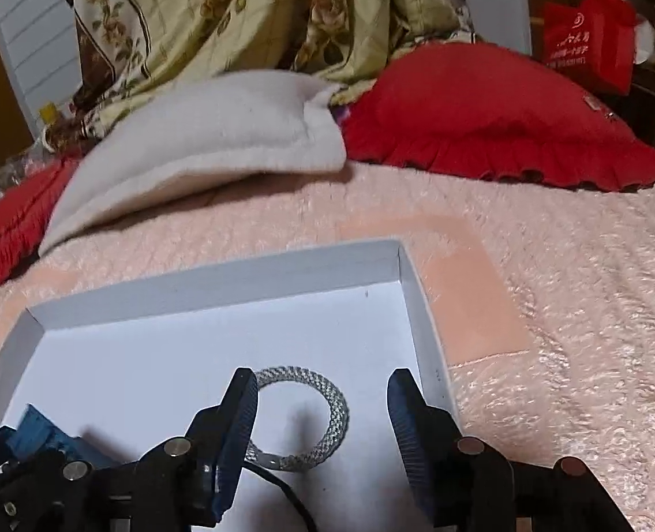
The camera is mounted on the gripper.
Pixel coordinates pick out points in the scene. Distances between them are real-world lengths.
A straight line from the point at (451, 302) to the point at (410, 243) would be 6.2 cm long.
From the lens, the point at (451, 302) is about 20.2 cm away.
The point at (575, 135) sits 26.8 cm from the camera.
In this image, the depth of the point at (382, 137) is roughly 37.3 cm.
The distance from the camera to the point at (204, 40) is 73.8 cm.
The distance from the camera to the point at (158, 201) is 36.9 cm.
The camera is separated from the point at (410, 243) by 24.9 cm.
